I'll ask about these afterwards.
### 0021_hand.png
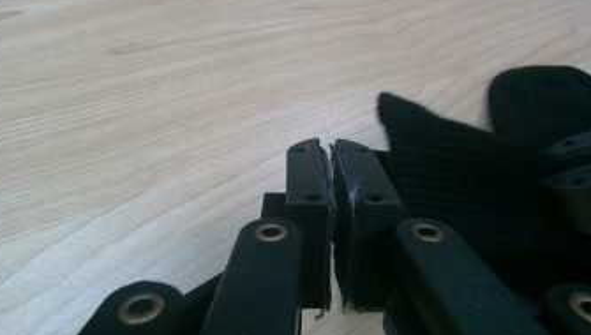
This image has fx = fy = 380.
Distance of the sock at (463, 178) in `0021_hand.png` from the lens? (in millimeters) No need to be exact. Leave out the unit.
112

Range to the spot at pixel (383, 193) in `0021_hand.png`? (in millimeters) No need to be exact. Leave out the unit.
81

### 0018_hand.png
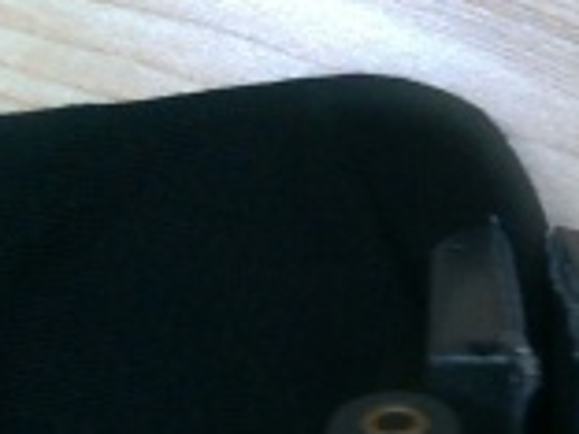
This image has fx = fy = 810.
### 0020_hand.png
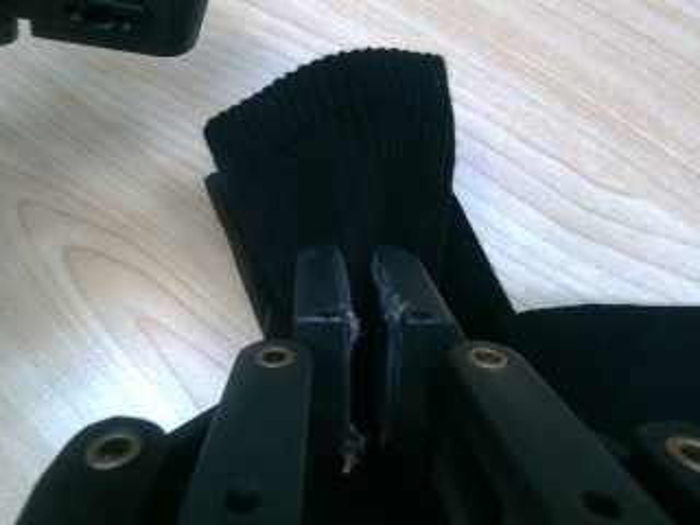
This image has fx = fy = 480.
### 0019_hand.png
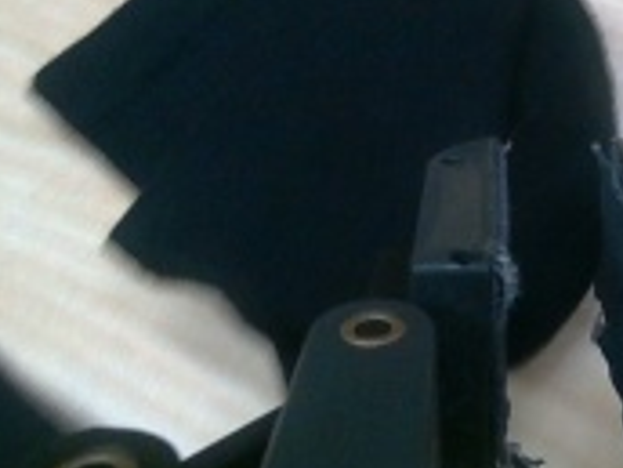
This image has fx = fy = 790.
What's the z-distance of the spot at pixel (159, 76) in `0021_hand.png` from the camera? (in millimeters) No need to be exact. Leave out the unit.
202

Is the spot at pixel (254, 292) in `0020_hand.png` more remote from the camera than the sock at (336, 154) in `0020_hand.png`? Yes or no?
yes

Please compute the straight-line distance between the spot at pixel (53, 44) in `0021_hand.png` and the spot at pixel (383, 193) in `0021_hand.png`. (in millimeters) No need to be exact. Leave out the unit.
209

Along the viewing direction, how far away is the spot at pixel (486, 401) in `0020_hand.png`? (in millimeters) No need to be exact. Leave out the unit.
63

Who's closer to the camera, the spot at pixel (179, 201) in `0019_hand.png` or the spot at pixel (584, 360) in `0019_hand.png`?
spot at pixel (584, 360) in `0019_hand.png`

